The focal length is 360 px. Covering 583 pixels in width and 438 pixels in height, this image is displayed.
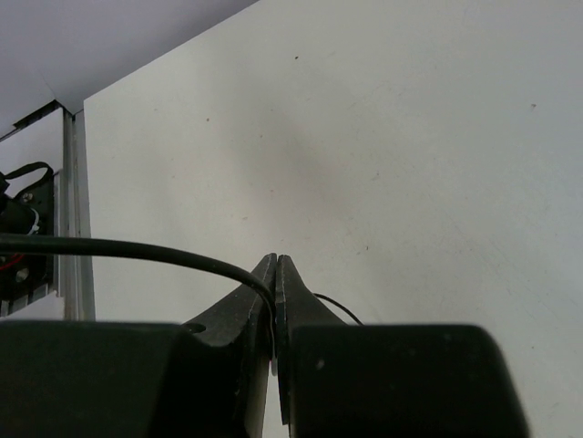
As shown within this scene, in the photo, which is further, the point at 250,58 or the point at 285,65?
the point at 250,58

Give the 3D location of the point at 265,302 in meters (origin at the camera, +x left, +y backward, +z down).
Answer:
(0.007, -0.098, 0.021)

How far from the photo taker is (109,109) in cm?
63.8

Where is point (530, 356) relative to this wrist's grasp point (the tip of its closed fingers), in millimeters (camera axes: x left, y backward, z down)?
(-184, -112, 81)

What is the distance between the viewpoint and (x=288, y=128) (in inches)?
18.40

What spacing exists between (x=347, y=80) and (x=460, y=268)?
296 mm

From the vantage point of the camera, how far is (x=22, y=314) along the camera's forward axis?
1.456 feet

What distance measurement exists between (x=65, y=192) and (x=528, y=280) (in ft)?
2.021

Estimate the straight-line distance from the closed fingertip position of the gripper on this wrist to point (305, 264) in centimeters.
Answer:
21.1

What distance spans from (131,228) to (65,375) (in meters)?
0.470

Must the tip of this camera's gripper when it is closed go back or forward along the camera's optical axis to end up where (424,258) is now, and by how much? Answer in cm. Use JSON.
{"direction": "forward", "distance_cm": 17.4}

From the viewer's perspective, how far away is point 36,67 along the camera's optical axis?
0.641 m

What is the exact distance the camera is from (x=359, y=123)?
0.432m

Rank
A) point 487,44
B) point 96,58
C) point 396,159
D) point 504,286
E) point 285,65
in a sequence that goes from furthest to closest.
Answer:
point 96,58 → point 285,65 → point 487,44 → point 396,159 → point 504,286

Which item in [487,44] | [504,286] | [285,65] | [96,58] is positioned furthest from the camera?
[96,58]

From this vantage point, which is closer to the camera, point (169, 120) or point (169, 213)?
point (169, 213)

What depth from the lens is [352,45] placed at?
0.515 m

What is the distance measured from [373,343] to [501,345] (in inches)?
11.57

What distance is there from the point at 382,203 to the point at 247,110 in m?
0.256

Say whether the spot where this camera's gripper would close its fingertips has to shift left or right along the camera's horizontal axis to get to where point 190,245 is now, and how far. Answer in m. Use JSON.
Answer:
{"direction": "left", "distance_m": 0.111}

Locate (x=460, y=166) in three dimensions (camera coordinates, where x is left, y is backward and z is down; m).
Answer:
(-0.171, -0.360, -0.059)

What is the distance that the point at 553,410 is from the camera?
242 millimetres

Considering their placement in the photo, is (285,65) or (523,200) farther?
(285,65)

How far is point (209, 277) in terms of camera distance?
0.386 metres

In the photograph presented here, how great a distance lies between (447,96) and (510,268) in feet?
0.718

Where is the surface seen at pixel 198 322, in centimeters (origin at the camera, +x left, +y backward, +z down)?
(2.1, -8.0, 2.2)

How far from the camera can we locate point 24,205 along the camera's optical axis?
49.2 centimetres
